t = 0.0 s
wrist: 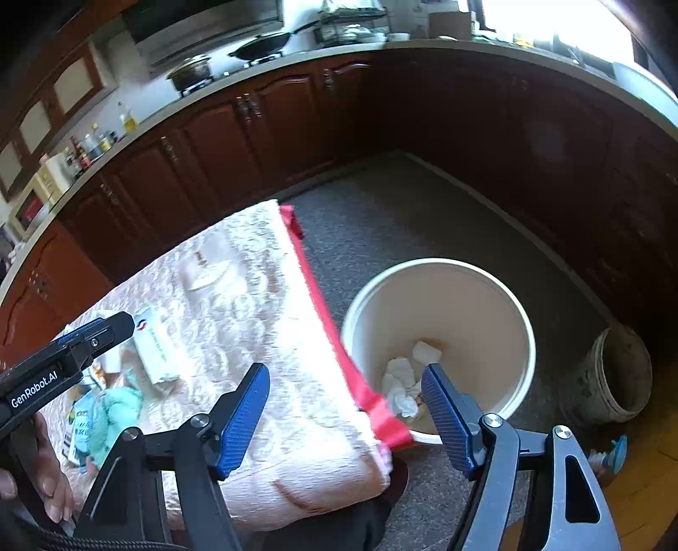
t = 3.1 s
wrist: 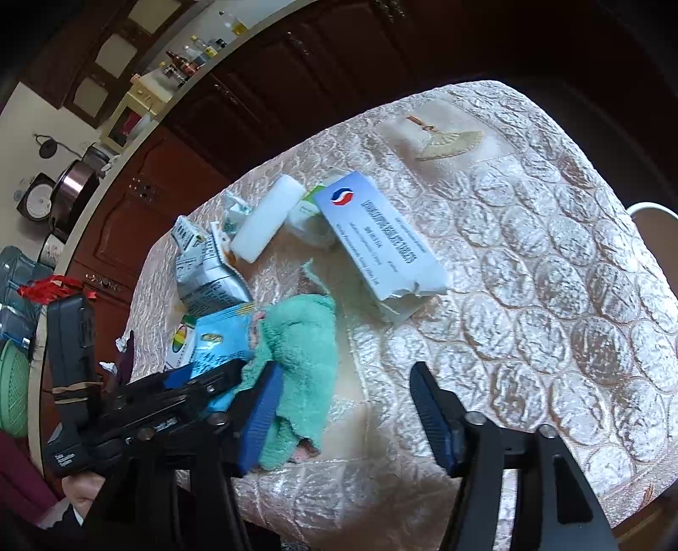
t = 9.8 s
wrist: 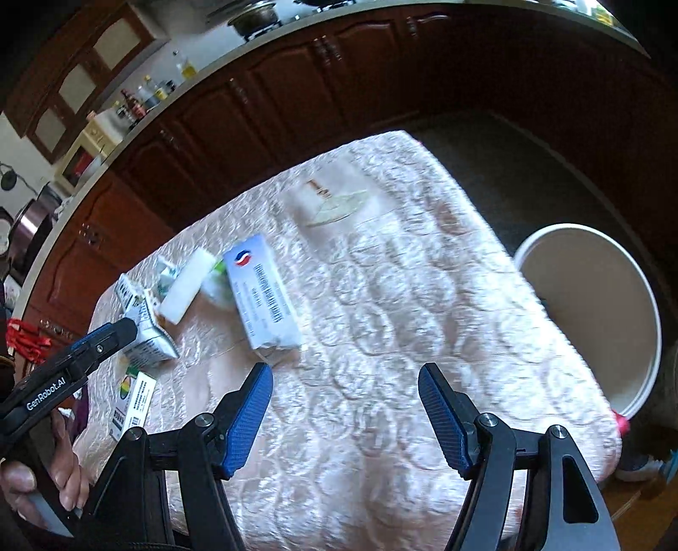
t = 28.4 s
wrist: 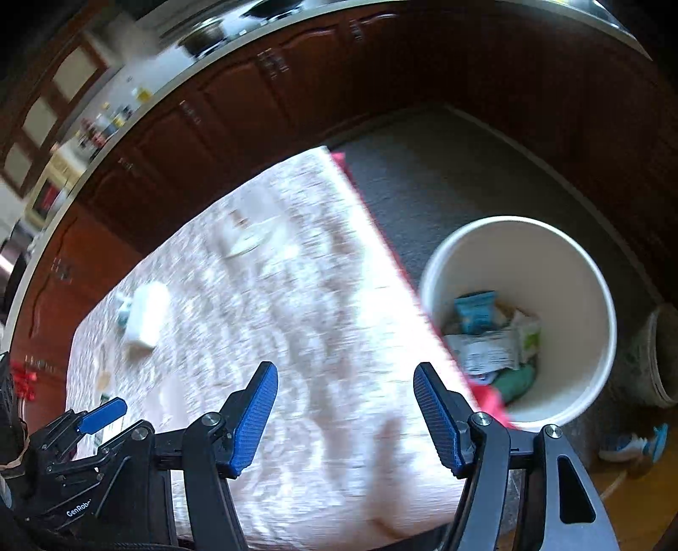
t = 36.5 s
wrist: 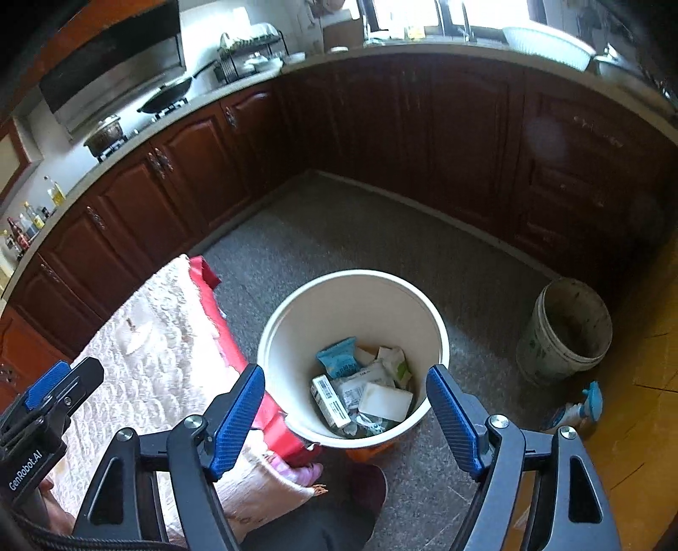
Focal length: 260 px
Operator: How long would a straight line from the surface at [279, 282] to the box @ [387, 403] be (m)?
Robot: Approximately 0.784 m
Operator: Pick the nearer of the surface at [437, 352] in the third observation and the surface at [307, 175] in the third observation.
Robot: The surface at [437, 352] in the third observation
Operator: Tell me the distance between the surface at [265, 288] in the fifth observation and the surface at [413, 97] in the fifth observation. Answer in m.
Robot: Approximately 0.971 m
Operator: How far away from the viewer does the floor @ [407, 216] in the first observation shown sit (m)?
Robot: Approximately 1.122 m
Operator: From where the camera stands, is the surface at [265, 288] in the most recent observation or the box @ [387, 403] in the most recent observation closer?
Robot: The box @ [387, 403] in the most recent observation
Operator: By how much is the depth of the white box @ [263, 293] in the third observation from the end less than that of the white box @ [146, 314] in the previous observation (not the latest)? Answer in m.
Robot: 0.052 m
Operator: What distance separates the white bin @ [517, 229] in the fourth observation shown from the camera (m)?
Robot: Approximately 0.280 m
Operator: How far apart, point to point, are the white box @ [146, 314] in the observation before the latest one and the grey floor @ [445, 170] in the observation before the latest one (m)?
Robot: Approximately 1.120 m
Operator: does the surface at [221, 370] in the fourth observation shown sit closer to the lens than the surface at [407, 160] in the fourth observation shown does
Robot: Yes
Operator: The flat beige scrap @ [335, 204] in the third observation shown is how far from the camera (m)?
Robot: Approximately 0.265 m
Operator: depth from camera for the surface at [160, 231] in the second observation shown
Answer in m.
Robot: Approximately 0.846 m
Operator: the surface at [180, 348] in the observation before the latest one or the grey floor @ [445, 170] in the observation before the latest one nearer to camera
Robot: The surface at [180, 348] in the observation before the latest one
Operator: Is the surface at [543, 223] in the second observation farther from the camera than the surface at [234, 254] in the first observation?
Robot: No
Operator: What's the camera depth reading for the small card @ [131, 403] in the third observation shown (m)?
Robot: Approximately 0.216 m
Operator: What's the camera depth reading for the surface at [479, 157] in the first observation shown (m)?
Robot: Approximately 0.909 m
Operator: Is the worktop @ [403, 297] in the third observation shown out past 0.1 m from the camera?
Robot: Yes
